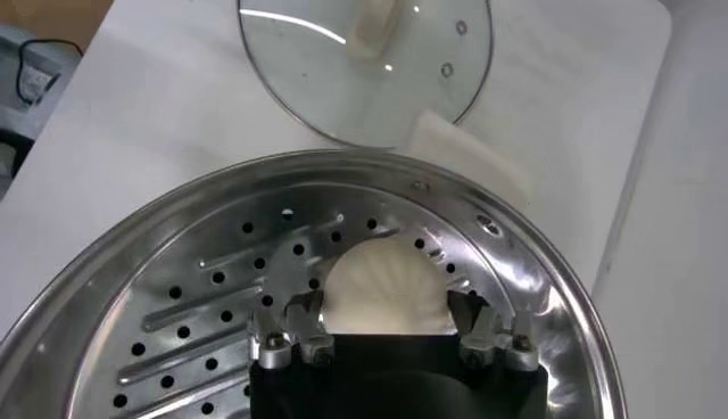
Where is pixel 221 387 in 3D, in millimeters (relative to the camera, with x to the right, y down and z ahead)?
(-96, 115, 241)

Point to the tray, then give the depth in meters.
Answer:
[195,329], 0.244 meters

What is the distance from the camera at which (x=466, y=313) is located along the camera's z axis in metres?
0.197

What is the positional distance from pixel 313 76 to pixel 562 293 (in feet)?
0.991

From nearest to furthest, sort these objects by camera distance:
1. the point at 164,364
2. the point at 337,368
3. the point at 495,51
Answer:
the point at 337,368 < the point at 164,364 < the point at 495,51

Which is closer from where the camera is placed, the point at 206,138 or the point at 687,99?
the point at 206,138

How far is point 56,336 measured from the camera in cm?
20.7

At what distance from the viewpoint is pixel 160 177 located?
34.9cm

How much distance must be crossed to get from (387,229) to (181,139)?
23.0 cm

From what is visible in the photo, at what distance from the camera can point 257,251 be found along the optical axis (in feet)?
0.819

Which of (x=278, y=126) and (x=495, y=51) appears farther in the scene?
(x=495, y=51)

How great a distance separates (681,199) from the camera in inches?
15.95

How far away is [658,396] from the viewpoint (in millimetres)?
349

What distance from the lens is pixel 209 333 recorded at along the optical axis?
245 millimetres

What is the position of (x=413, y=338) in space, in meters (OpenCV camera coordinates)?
(0.019, 0.055, 0.160)

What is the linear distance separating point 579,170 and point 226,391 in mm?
447

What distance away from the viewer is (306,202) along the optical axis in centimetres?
23.4

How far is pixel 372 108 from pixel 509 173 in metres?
0.177
